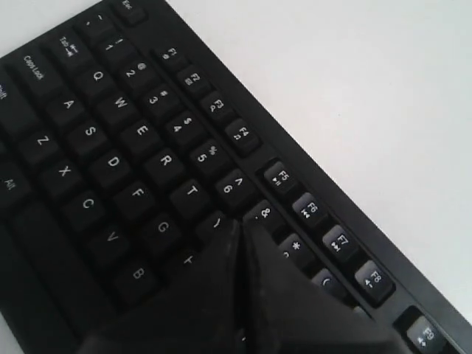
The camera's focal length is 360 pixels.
- which way to nudge the arm for the keyboard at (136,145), left or right
Tell me briefly.
- Confirmed: left.
- What's the remaining forward stroke to the keyboard? Tell me briefly.
- Looks like 0.061 m.
- how much up/down does the arm need to go, in the gripper frame, to face the keyboard straight on
Answer in a sentence.
- You need 0.022 m up.
